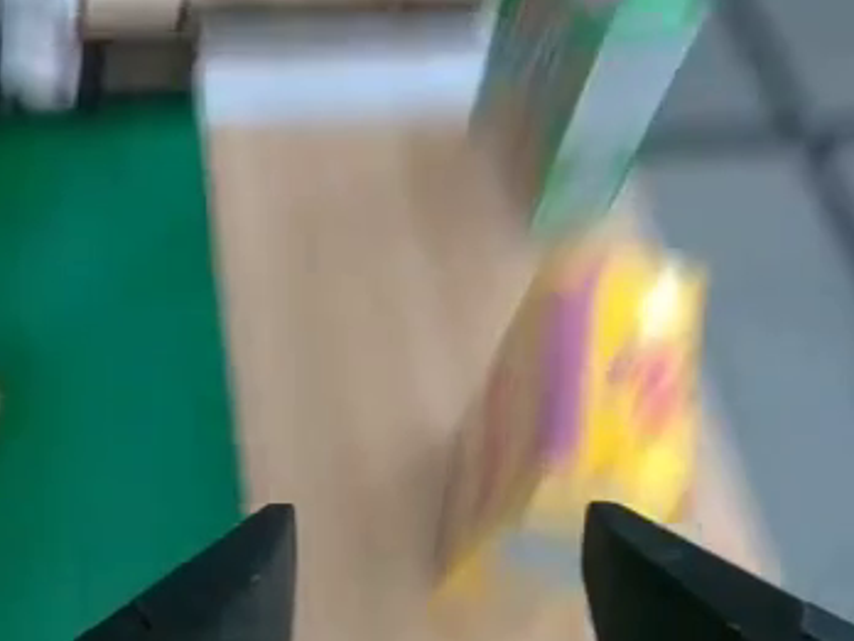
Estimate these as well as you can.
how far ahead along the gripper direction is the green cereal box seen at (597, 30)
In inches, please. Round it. 8 inches
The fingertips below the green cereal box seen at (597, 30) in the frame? yes
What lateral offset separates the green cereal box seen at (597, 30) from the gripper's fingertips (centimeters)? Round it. right 6 centimeters
